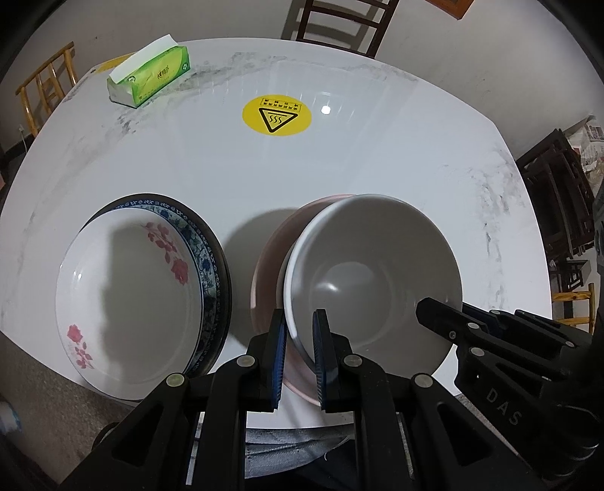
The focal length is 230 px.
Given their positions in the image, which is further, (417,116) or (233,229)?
(417,116)

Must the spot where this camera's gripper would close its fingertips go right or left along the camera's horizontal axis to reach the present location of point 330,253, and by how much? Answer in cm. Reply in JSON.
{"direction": "right", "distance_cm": 2.1}

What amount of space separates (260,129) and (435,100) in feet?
1.508

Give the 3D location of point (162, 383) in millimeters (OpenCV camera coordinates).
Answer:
(-48, 44, 61)

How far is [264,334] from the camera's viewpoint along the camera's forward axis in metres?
0.101

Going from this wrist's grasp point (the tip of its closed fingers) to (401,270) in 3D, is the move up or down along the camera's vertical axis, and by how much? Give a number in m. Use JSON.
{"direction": "up", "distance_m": 0.025}

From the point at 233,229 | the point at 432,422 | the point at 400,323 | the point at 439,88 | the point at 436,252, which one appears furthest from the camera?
the point at 439,88

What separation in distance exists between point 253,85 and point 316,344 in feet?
1.252

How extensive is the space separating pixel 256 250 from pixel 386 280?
124 millimetres

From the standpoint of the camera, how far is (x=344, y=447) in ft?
0.684

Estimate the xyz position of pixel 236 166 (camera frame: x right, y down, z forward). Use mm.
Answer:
(-75, -104, 247)

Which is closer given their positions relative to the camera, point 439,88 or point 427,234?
point 427,234

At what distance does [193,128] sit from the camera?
9.97 inches

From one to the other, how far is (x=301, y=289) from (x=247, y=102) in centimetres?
29.1

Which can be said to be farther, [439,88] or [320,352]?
[439,88]

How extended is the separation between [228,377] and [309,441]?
0.213 meters

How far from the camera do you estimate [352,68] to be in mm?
367

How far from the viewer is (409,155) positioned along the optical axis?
30.7cm

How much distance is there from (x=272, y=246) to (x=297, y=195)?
0.114 meters

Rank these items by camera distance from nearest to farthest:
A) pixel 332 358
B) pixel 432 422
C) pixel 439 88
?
pixel 432 422
pixel 332 358
pixel 439 88

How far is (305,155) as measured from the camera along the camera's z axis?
0.268 meters

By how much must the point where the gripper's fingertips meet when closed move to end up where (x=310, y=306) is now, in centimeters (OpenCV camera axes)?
(0.7, 0.1, 3.4)

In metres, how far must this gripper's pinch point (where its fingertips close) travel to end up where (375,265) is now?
0.076

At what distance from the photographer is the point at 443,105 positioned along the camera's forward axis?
40.4cm

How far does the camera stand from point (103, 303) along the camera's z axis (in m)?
0.170

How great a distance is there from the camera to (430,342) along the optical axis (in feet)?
0.434

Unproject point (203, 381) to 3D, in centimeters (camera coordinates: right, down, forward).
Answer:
(-3.6, 4.5, 7.0)
